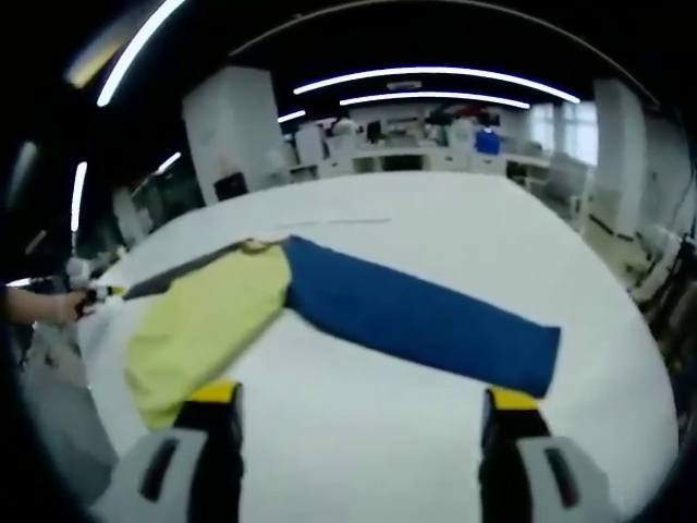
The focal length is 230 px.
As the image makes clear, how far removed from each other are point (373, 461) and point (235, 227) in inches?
27.72

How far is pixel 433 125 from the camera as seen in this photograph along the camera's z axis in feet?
14.80

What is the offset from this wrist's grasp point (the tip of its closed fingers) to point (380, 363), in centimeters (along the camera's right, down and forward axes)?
(0.8, 1.7, 6.3)

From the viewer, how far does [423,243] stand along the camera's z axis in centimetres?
35.5

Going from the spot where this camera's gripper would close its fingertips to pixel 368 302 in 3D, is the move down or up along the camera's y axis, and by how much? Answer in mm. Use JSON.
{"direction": "up", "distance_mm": 31}

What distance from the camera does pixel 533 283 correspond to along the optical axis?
23.4cm

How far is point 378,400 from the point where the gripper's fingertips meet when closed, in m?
0.05

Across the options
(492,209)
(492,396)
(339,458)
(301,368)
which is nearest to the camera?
(492,396)

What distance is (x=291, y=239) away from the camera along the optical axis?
1.413ft

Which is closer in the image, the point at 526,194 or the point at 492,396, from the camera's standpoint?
the point at 492,396

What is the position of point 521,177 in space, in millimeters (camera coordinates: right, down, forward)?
(2227, -1418, 2295)

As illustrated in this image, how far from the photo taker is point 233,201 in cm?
113.7

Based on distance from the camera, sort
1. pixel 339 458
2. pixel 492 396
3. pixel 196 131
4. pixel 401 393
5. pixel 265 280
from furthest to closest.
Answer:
pixel 196 131, pixel 265 280, pixel 401 393, pixel 339 458, pixel 492 396

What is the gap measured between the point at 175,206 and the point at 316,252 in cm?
550.4

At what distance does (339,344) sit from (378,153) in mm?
2451

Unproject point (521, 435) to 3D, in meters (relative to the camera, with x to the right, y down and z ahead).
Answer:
(0.060, 0.057, 0.053)

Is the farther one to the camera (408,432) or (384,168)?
(384,168)

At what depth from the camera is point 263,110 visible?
2358 millimetres

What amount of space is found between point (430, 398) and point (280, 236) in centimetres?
43.5

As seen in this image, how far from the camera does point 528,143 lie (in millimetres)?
3116

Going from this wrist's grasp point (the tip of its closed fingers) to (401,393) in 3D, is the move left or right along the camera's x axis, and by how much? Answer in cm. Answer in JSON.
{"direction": "right", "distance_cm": 2.3}

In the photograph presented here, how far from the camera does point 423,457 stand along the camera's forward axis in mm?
117

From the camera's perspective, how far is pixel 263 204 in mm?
821

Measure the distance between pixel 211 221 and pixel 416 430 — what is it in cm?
101.7

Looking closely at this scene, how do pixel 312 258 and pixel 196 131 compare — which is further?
pixel 196 131

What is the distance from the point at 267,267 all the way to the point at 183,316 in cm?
16.7

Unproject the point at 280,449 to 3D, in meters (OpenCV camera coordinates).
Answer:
(-0.059, 0.129, 0.132)
